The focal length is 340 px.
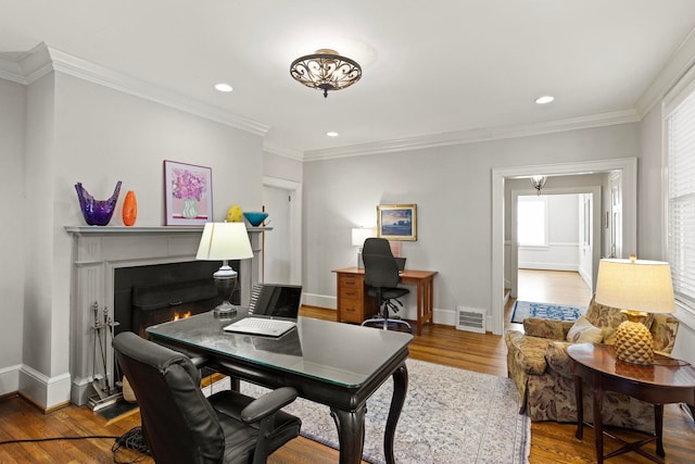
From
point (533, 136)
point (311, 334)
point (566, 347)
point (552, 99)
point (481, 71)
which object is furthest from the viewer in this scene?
point (533, 136)

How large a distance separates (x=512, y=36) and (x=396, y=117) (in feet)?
5.68

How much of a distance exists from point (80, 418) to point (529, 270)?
11328 mm

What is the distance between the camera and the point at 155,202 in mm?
3076

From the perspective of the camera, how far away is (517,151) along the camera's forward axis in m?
4.18

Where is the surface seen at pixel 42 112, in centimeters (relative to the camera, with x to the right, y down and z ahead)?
(-225, -88, 254)

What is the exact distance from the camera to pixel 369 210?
5188 millimetres

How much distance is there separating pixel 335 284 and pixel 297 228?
1106 mm

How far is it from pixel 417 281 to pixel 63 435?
344 cm

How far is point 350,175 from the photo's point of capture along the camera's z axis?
210 inches

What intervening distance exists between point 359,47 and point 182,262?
241 cm

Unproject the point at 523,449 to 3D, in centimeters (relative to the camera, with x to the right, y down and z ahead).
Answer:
(105, 130, 205)

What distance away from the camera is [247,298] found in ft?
12.4

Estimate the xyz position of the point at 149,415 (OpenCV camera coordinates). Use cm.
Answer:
(-72, 67, 124)

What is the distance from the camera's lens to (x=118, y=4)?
194 cm

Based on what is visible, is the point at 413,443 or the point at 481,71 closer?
the point at 413,443

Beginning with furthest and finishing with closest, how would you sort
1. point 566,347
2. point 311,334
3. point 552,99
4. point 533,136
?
point 533,136, point 552,99, point 566,347, point 311,334

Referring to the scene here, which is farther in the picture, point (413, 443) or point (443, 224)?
point (443, 224)

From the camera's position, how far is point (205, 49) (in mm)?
2412

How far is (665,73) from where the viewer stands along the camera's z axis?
2672mm

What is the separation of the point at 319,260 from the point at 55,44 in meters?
4.04

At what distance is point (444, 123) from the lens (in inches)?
161

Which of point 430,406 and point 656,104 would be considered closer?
point 430,406
